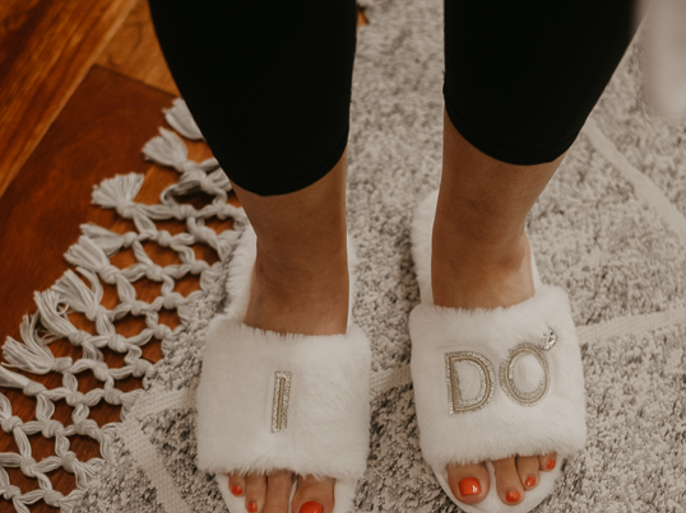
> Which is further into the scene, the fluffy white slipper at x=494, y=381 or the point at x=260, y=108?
The fluffy white slipper at x=494, y=381
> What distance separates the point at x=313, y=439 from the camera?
About 17.5 inches
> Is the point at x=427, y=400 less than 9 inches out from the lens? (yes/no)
No
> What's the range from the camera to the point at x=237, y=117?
About 12.3 inches
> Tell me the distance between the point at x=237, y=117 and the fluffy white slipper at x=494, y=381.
About 9.5 inches
